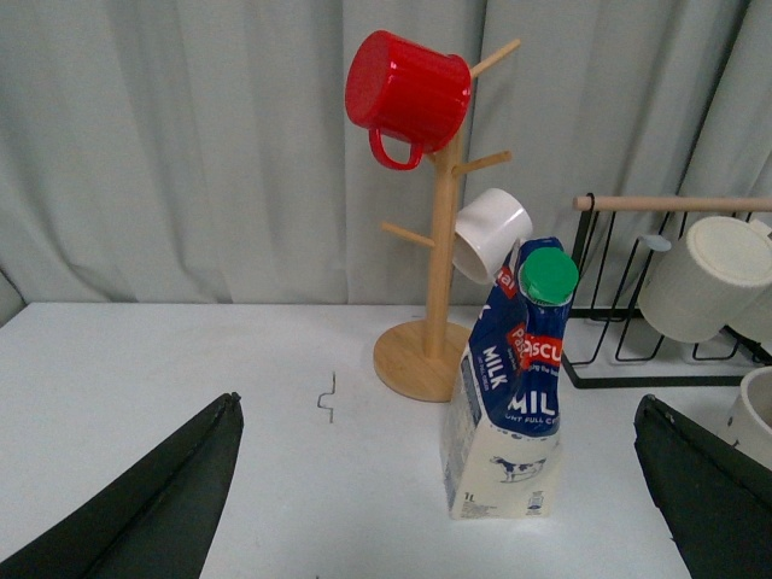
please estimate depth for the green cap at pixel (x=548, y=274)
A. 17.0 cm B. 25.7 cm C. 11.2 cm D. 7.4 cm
B
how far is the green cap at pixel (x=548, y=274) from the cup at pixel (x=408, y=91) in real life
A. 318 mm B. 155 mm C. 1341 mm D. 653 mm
B
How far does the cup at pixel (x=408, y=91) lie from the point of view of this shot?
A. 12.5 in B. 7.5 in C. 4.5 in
A
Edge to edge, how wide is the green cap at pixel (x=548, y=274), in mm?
28 mm
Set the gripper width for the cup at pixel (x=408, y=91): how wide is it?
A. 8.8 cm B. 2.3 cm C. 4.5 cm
A
